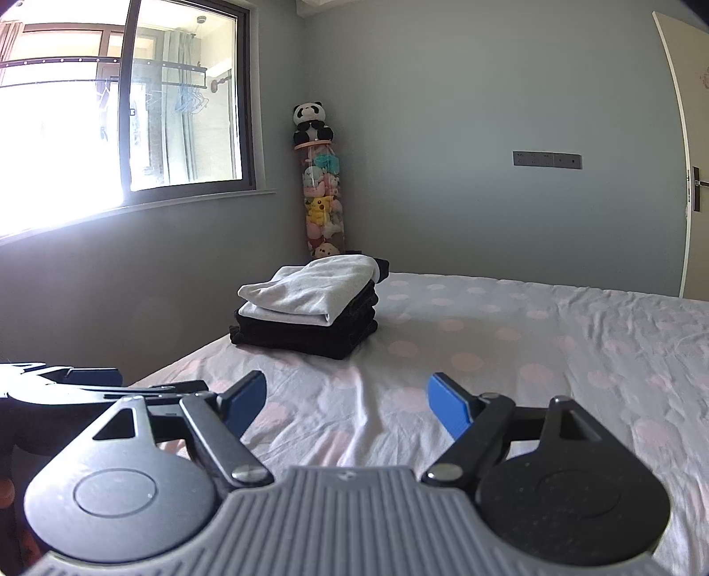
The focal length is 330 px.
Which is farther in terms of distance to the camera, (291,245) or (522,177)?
(291,245)

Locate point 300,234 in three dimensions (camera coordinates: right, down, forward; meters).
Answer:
(-0.339, -0.438, 2.219)

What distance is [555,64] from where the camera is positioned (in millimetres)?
1263

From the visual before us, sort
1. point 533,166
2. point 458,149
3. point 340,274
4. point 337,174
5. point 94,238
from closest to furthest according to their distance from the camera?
1. point 340,274
2. point 94,238
3. point 533,166
4. point 458,149
5. point 337,174

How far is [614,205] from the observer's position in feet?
4.41

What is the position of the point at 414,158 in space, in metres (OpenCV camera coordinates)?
(0.402, -0.866, 1.898)

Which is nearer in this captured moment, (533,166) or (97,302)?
(97,302)

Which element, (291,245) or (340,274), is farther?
(291,245)

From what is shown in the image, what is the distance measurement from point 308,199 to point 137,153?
1.15 metres

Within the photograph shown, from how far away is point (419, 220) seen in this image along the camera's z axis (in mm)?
2000

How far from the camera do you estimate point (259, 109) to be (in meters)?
1.75

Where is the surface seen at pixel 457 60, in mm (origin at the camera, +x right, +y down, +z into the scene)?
(653, -1438, 1548)

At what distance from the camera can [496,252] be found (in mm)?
1799

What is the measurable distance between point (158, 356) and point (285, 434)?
1246 mm

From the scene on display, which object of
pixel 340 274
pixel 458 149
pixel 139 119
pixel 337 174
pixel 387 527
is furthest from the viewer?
pixel 337 174

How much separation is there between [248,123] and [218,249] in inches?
32.91

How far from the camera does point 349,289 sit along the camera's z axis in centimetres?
68.0

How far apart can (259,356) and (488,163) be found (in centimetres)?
166.7

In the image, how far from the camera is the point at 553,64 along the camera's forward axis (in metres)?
1.27

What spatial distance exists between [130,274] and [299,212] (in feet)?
4.04

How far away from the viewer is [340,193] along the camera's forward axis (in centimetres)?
222.4

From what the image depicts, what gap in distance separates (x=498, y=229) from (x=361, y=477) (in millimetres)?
1955

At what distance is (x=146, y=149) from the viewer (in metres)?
1.34
